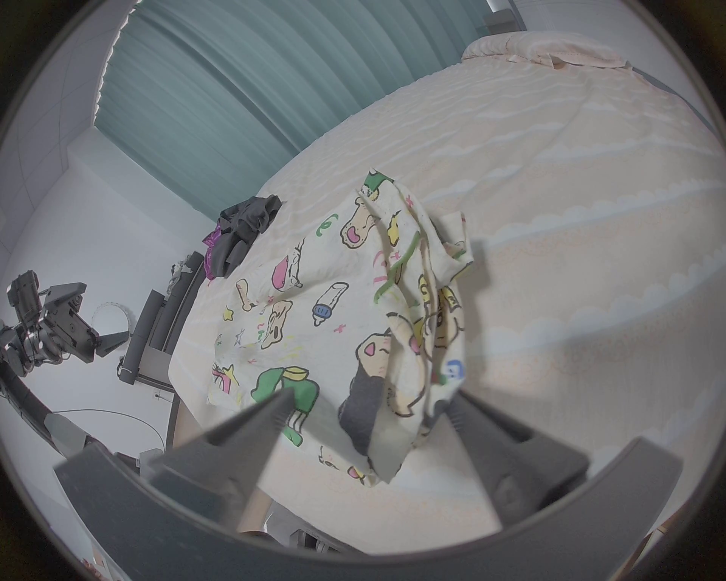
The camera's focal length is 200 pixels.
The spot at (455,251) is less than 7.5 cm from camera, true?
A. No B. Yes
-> A
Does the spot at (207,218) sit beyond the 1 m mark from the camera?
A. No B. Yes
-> B
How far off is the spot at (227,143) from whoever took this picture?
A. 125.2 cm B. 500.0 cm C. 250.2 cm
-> A
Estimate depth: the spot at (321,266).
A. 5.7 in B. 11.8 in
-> A
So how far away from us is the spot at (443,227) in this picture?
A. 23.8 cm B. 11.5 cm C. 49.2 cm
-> B
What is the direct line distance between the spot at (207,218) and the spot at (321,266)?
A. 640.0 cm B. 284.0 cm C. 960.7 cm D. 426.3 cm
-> B
